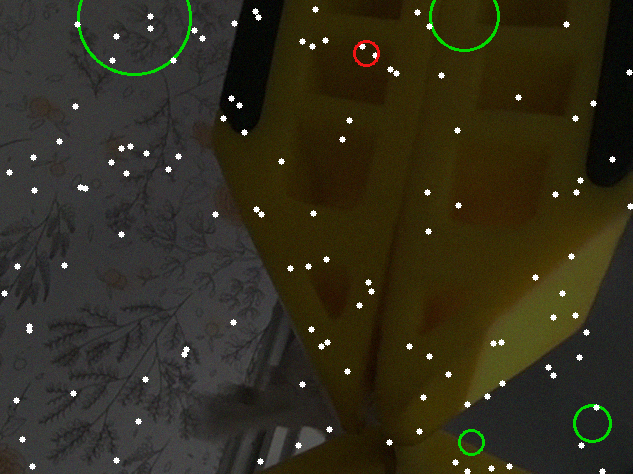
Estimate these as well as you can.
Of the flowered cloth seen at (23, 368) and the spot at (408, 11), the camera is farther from the flowered cloth seen at (23, 368).
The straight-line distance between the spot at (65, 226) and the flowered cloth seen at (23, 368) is 85 millimetres.
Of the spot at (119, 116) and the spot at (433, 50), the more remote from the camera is the spot at (119, 116).
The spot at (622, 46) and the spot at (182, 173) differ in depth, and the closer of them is the spot at (622, 46).
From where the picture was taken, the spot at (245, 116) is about 77 millimetres away.
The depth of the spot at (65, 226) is 374 millimetres.
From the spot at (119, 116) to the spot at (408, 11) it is 376 millimetres.
